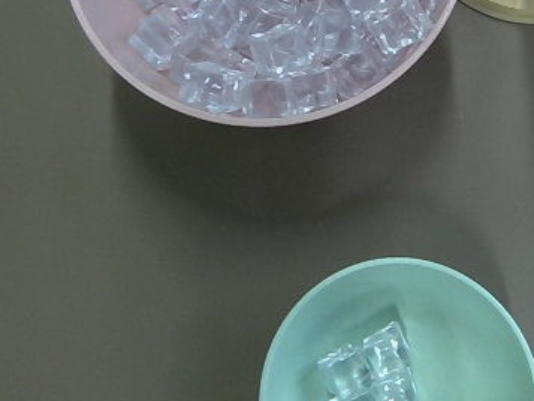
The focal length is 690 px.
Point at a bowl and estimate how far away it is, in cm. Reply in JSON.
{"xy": [473, 364], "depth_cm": 38.6}
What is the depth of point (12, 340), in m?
0.397
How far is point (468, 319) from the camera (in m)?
0.373
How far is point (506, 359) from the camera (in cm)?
35.9
